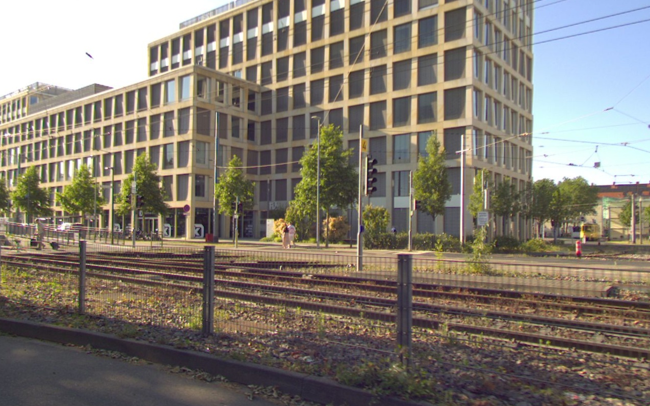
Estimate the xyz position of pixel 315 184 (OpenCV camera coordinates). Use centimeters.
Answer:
(-70, -127, 3512)

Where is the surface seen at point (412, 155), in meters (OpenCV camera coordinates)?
(8.60, -4.66, 51.91)

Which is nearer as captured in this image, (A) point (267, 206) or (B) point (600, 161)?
(B) point (600, 161)

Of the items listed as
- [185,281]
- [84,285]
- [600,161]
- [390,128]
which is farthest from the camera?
[390,128]

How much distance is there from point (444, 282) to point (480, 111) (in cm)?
4189

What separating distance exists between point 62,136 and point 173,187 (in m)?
28.8

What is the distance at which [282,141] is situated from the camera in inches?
2443

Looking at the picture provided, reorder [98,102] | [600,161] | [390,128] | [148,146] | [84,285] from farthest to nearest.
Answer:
[98,102]
[148,146]
[390,128]
[600,161]
[84,285]

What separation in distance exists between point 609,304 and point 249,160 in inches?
2197

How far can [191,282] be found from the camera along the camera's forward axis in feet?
41.7

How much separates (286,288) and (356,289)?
5.65 feet

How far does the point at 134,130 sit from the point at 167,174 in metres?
9.08

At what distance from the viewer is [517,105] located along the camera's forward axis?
59990 millimetres

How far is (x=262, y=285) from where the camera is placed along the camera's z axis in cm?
1162

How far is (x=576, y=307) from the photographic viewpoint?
9.26 meters

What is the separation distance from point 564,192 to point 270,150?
33.4 metres

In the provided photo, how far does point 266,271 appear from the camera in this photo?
15.8 meters

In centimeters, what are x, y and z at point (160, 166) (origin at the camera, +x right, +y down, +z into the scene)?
(-1951, -422, 5904)

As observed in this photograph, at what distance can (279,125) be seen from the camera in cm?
6302

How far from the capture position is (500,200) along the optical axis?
38.6 m

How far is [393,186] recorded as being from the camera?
53.3 meters

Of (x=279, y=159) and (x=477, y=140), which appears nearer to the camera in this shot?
(x=477, y=140)
